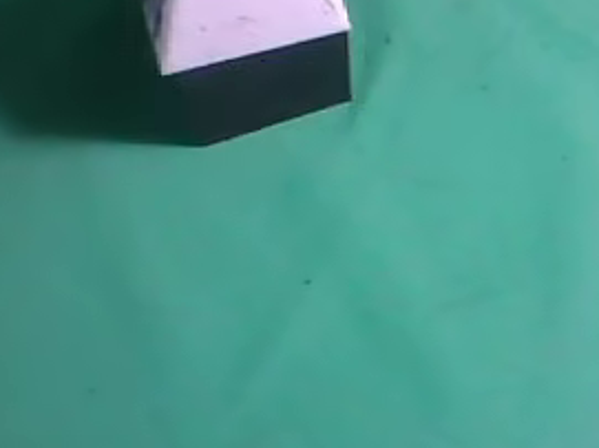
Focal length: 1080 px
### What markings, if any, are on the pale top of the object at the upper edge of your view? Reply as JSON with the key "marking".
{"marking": "small dark scuffs"}

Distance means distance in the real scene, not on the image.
### Estimate the distance that separates the spot at pixel (204, 402) and the spot at pixel (522, 175). No need to be exact. Reply in plain English.
Measured in 3D, the distance from the spot at pixel (204, 402) to the spot at pixel (522, 175) is 0.14 meters.

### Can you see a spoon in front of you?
No, there is no spoon in view.

### Estimate, in the real 3D scene, the distance from the spot seen at (259, 87) to the spot at pixel (575, 208). No need to be exact. Reply in plain English.
The estimated distance from the spot at pixel (575, 208) to the spot seen at (259, 87) is 0.12 meters.

### Say the depth of the spot seen at (259, 87). No need to be exact. Reply in plain English.
Along the camera's viewing axis, the spot seen at (259, 87) is 0.36 meters out.

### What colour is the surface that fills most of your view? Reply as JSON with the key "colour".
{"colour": "green"}

